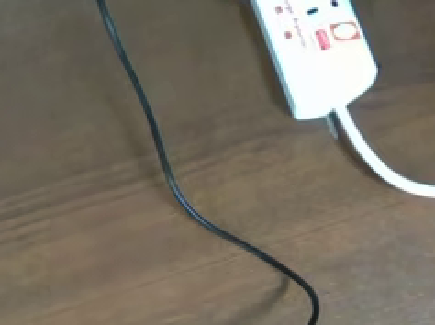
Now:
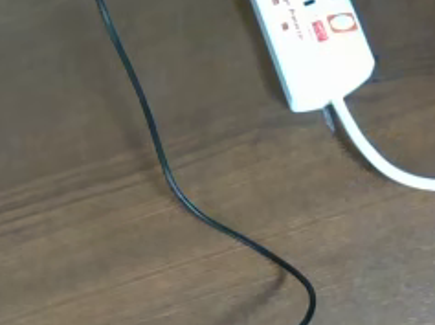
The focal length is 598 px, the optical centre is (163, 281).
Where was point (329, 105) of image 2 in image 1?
[332, 113]
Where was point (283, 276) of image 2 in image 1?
[286, 283]
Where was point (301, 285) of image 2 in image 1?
[305, 292]
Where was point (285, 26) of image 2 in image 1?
[288, 35]
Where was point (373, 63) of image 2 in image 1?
[376, 71]
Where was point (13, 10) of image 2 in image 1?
[18, 18]
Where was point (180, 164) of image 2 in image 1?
[184, 171]
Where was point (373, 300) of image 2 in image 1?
[376, 307]
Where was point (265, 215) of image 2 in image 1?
[268, 222]
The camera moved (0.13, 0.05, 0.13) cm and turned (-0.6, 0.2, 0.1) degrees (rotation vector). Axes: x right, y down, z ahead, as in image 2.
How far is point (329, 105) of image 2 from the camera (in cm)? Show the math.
Same point in image 1: (332, 113)
Lens distortion: small
Without the rotation = (332, 113) rotated by (0.6, -0.2, -0.1) degrees = (330, 106)
Shift in x = 330 - 329 = 1 px, too small to triangulate
Estimated depth ≈ 45.1 cm
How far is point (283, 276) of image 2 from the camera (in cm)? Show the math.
Same point in image 1: (286, 283)
Lens distortion: small
Without the rotation = (286, 283) rotated by (0.6, -0.2, -0.1) degrees = (284, 277)
Shift in x = 284 - 283 = 1 px, too small to triangulate
Estimated depth ≈ 43.5 cm
